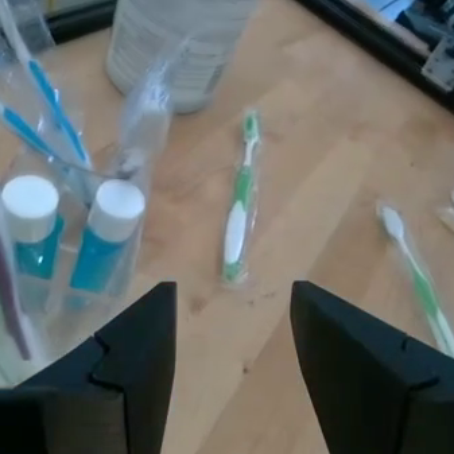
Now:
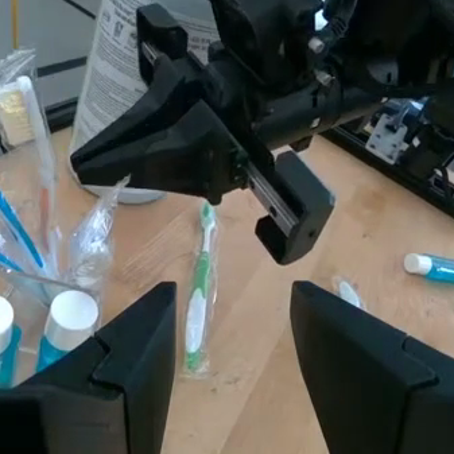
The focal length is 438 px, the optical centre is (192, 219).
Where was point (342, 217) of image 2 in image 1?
[390, 144]
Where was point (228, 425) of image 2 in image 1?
[263, 335]
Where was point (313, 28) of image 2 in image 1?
out of view
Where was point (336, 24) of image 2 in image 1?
out of view
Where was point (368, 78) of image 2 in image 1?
out of view
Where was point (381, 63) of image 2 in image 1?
out of view
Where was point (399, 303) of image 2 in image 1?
[444, 235]
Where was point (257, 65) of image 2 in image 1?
out of view
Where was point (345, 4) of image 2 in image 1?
out of view
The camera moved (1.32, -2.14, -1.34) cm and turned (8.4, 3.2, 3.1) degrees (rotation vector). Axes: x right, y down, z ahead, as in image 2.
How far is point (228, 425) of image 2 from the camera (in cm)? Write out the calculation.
Same point in image 1: (263, 335)
Lens distortion: small
Corrected for the turn = (263, 335) rotated by (-8.4, -3.2, -3.1) degrees = (249, 402)
Shift in y = 402 - 425 = -23 px
Pixels from centre = 402 - 219 = 183 px
Depth = (focal length * move down - pixels from centre * move ahead) / shift = (438 * (-2.14) - 183 * (-1.34)) / (-23) = (-937.32 - (-245.22)) / (-23) = -692.1 / (-23) = 30.1 cm
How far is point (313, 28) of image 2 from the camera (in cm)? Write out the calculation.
Same point in image 1: out of view, so can't triangulate
Depth: about 19.6 cm
